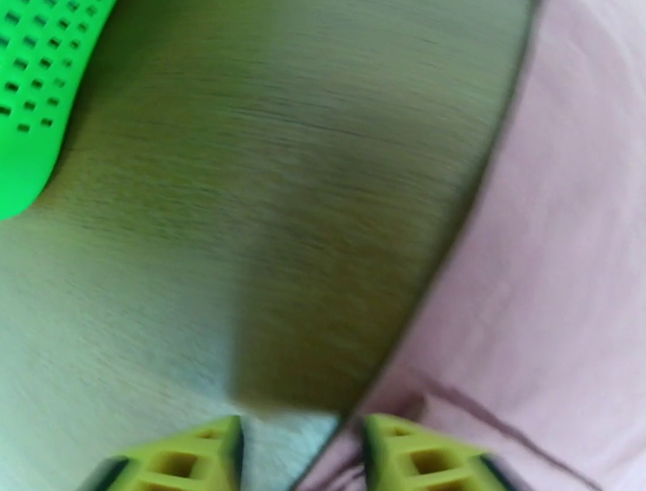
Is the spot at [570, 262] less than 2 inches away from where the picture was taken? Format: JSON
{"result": false}
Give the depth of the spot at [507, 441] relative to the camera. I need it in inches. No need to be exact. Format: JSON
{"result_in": 4}
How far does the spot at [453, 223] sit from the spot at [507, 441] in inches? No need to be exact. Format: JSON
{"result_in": 3}
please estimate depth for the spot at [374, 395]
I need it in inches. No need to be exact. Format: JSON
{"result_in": 4}
